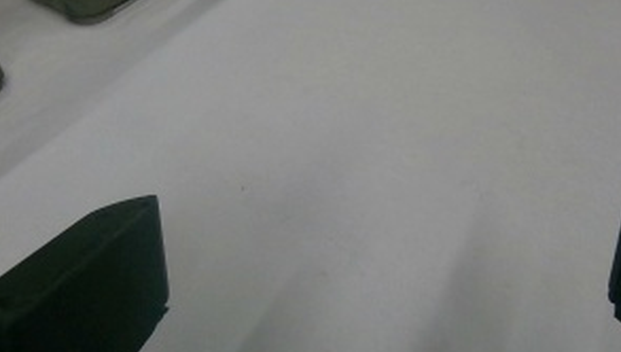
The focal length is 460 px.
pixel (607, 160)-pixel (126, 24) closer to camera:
pixel (607, 160)
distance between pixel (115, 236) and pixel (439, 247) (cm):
10.4
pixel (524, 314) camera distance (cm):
13.4
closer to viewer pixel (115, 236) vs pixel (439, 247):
pixel (115, 236)
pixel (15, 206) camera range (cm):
14.7
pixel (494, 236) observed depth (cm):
14.9
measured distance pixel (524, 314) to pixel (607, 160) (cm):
8.1
